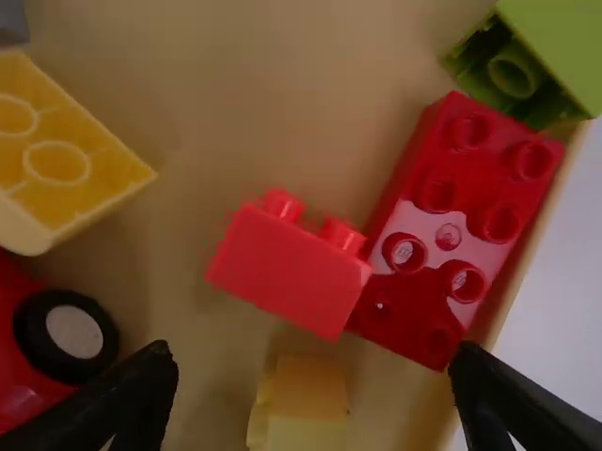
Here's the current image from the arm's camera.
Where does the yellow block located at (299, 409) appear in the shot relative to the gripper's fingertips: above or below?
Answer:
below
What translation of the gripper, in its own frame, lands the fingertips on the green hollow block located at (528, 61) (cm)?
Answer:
5.2 centimetres right, 7.0 centimetres up and 2.5 centimetres forward
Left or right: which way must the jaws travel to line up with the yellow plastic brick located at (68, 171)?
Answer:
left
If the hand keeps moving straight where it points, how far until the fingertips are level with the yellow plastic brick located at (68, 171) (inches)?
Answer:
0.5 inches
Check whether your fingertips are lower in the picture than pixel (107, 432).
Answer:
no
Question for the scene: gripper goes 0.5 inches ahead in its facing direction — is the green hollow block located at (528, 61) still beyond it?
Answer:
yes
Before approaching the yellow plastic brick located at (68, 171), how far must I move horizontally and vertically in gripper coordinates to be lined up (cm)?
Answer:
5.8 centimetres left and 4.7 centimetres up
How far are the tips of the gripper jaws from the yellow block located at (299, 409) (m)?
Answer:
0.012 metres
